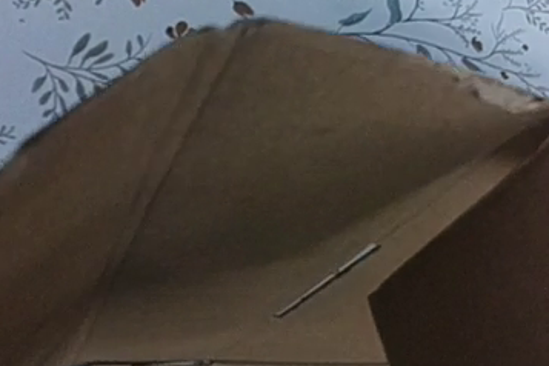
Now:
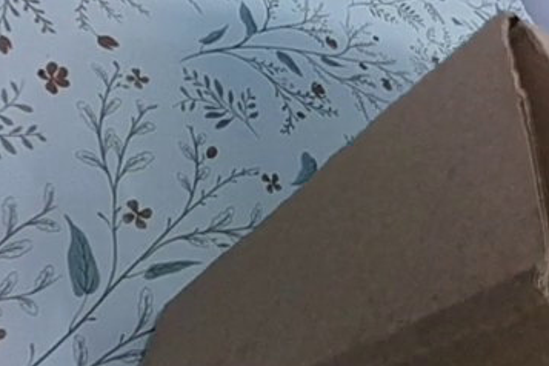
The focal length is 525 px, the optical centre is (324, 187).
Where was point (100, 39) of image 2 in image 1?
[236, 4]
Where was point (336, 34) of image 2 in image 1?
[483, 36]
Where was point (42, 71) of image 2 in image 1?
[171, 29]
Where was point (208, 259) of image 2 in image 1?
hidden
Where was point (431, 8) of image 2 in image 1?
out of view
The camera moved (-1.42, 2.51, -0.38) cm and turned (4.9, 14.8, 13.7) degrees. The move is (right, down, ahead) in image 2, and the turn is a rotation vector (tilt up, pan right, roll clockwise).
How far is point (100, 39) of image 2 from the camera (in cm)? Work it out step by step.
In image 1: (236, 4)
Lens distortion: too large to triangulate
Depth ≈ 25.2 cm
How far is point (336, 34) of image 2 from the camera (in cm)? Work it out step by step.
In image 1: (483, 36)
Lens distortion: too large to triangulate
Depth ≈ 38.6 cm
